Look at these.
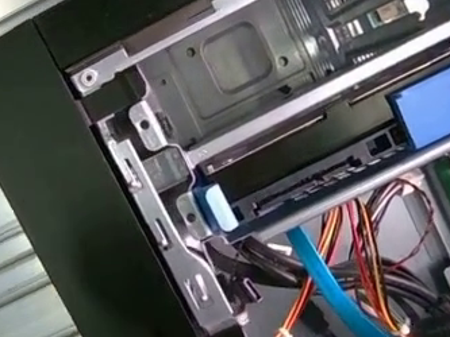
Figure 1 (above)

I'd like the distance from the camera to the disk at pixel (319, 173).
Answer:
19 cm.
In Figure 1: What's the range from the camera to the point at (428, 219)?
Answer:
35 cm.
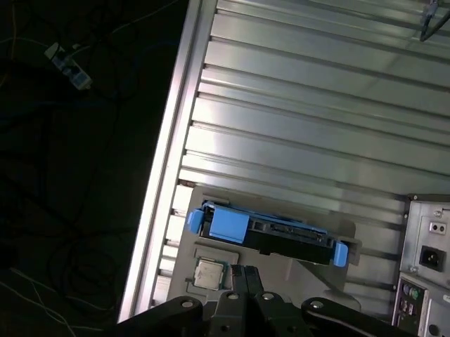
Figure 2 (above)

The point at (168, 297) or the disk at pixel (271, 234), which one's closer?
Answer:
The disk at pixel (271, 234).
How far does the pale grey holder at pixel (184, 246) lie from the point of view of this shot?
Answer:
35 cm.
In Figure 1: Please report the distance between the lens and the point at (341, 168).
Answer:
19 cm.
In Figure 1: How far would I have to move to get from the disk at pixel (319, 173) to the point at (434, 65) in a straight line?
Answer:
5 cm.
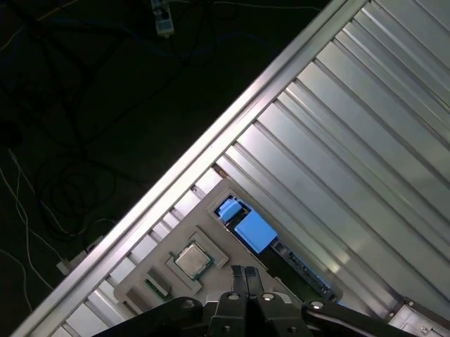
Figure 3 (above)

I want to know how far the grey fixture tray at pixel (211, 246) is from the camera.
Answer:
34 cm.
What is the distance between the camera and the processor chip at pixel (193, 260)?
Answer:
34 cm.
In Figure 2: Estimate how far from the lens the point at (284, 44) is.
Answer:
37 cm.
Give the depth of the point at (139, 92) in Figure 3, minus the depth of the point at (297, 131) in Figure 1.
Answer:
100 cm.
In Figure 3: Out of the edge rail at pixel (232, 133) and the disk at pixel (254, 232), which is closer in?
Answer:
The disk.
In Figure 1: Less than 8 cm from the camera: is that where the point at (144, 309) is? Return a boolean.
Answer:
False
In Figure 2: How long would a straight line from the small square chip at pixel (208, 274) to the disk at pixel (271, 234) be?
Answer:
16 cm.
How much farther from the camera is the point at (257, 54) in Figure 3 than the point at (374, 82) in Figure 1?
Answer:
103 cm.
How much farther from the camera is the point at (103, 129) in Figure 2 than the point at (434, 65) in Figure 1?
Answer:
96 cm.
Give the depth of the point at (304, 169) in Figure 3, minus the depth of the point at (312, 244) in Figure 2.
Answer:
16 cm.
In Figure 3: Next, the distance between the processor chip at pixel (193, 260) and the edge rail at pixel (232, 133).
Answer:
17 cm.
